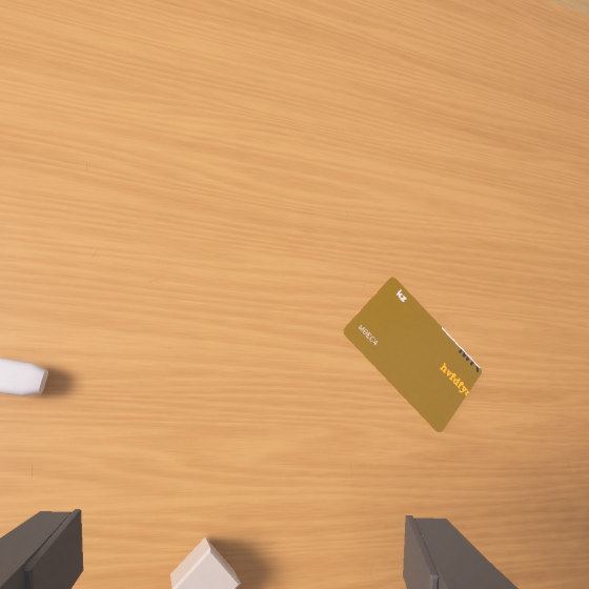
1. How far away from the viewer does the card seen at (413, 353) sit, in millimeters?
It's about 268 mm away.
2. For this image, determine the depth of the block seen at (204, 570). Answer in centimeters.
Around 18.5 cm.
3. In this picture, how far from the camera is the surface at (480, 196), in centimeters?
Somewhere near 32.3 cm.
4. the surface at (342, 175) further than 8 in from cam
Yes
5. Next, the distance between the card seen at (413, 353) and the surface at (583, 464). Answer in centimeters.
roughly 14.1 cm
